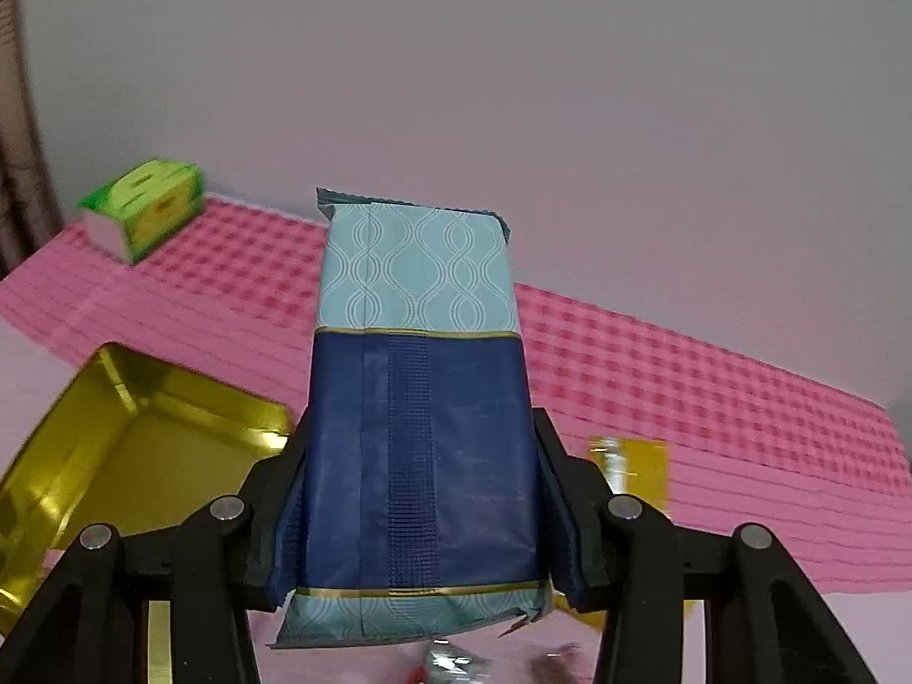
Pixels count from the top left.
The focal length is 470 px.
Set the gripper width for the blue snack packet: how wide is it, in inches? A rough figure will do. Leave out the unit. 2
Find the distance between the blue snack packet and the camera. Answer in inches. A rough figure will do. Leave out the unit. 4
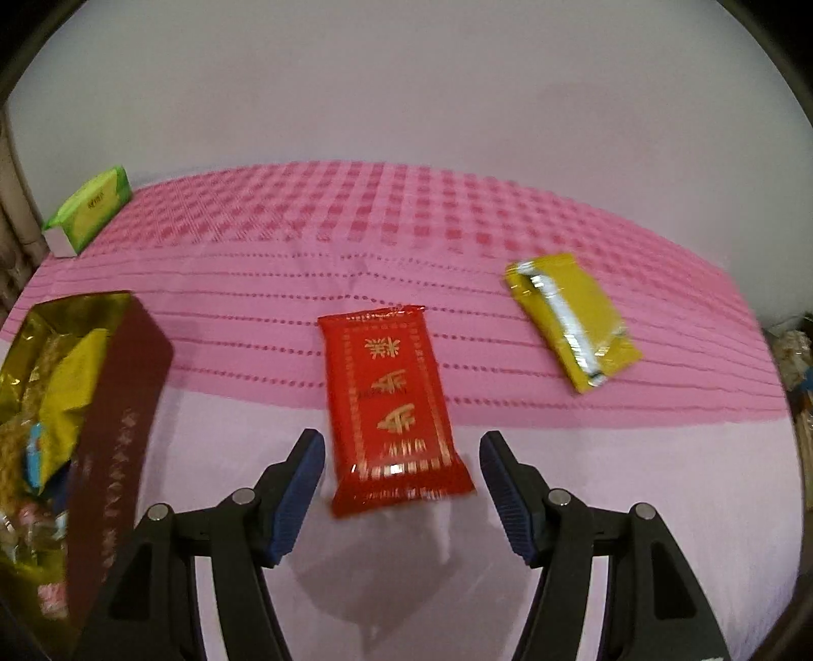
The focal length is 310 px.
Set the gripper width for the red snack packet at (394, 407): how wide is it, in inches? A rough figure will do. Leave out the unit. 2
Find the distance between the red snack packet at (394, 407) and the camera. Answer in inches. A rough figure will do. Leave out the unit. 6
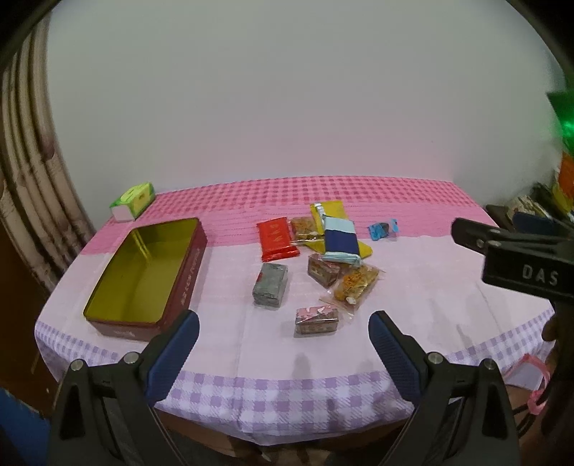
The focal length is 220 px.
Find the distance between the blue candy and the camera. Answer in inches. A rough figure will do. Leave out the unit. 15
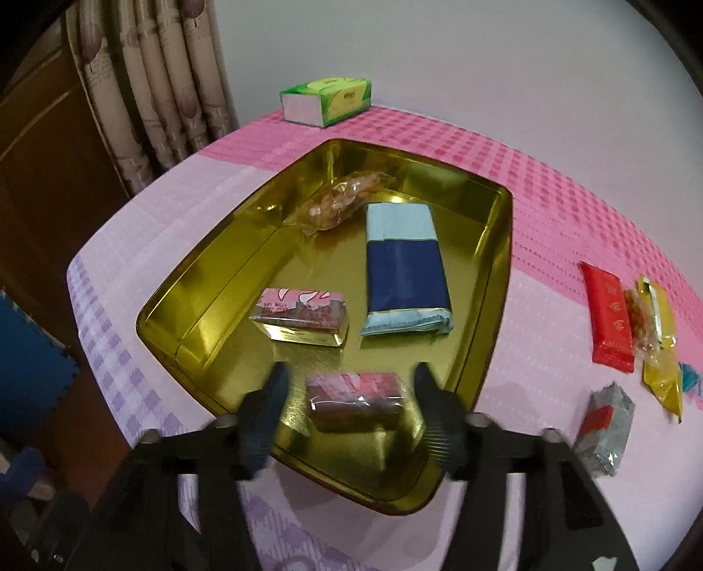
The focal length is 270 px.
Find the distance between the blue bar and the camera. Answer in inches. A rough figure will do. Leave out the unit. 7
